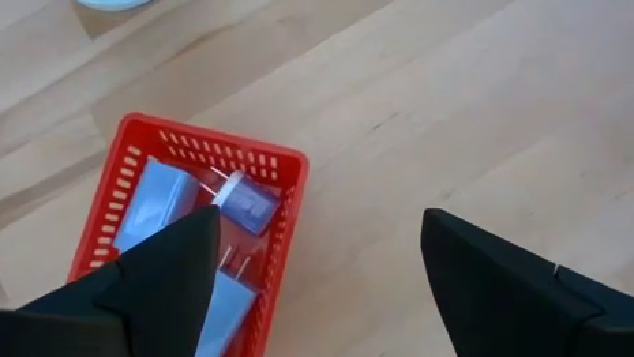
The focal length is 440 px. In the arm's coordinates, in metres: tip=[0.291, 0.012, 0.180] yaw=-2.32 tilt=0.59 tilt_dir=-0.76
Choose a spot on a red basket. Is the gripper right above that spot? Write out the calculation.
Red basket: at (197, 149)
Where the gripper would land: (292, 247)
Gap right in the image ≈ -0.062 m
Gap up in the image ≈ 0.060 m
Image right, in the arm's axes = (cos(yaw), sin(yaw)) = (cos(-2.32), sin(-2.32)) = (-0.681, -0.732)
Image up, in the arm's axes = (-sin(yaw), cos(yaw)) = (0.732, -0.681)
Move = gap right · image right + gap up · image up = -0.062 · (-0.681, -0.732) + 0.060 · (0.732, -0.681) = (0.086, 0.005) m
Goal = tip + move = (0.291, 0.012) + (0.086, 0.005) = (0.377, 0.017) m
Distance to move = √(0.086² + 0.005²) = 0.086 m
Lined up (within 0.02 m)? 0.086 ≥ 0.02, so no
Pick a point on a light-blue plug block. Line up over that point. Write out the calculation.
Light-blue plug block: at (233, 299)
Where the gripper would land: (292, 247)
Gap right in the image ≈ -0.037 m
Gap up in the image ≈ -0.031 m
Image right, in the arm's axes = (cos(yaw), sin(yaw)) = (cos(-2.32), sin(-2.32)) = (-0.681, -0.732)
Image up, in the arm's axes = (-sin(yaw), cos(yaw)) = (0.732, -0.681)
Move = gap right · image right + gap up · image up = -0.037 · (-0.681, -0.732) + (-0.031) · (0.732, -0.681) = (0.003, 0.048) m
Goal = tip + move = (0.291, 0.012) + (0.003, 0.048) = (0.294, 0.060) m
Distance to move = √(0.003² + 0.048²) = 0.048 m
Lined up before the move (within 0.02 m)? 0.048 ≥ 0.02, so no
